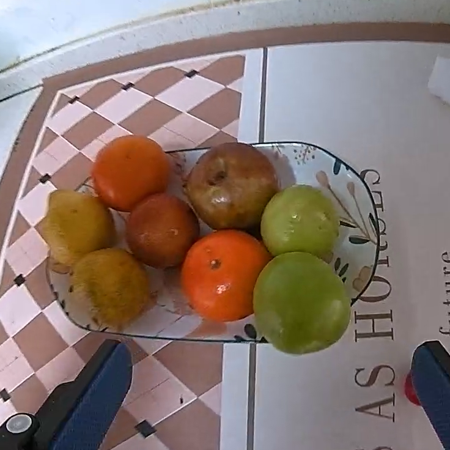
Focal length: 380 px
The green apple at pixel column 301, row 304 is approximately 2.2 inches in width.
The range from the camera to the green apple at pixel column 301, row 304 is 8.0 inches.
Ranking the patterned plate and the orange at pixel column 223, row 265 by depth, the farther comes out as the patterned plate.
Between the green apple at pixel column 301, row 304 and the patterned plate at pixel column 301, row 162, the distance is 5.4 inches.
